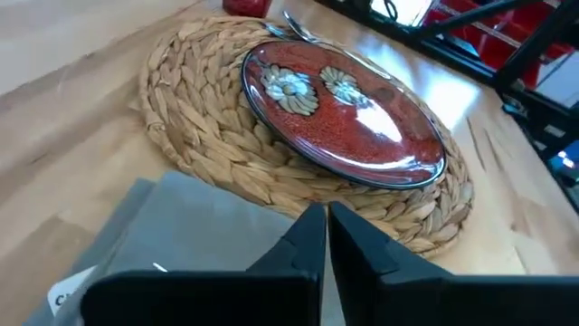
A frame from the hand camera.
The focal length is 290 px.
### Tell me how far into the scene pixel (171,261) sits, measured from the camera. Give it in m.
I'd estimate 0.155 metres.

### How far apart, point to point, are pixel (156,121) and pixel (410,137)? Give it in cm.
25.3 centimetres

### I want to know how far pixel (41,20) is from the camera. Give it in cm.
Roughly 27.1 centimetres from the viewpoint.

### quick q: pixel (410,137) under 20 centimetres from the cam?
no

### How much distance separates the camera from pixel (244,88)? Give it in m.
Roughly 0.252 metres.

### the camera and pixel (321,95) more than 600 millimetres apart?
no

